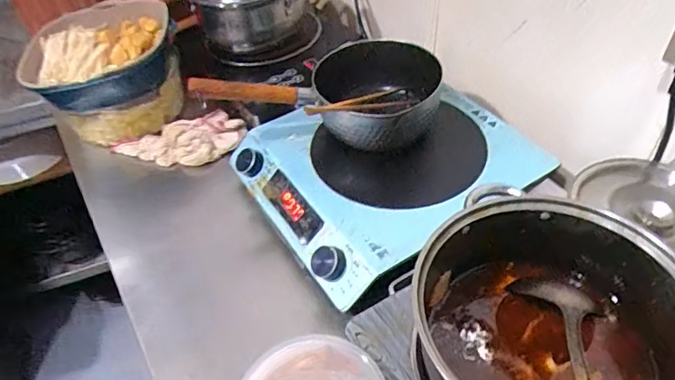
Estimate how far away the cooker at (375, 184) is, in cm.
69.0
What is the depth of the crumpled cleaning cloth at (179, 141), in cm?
84.0
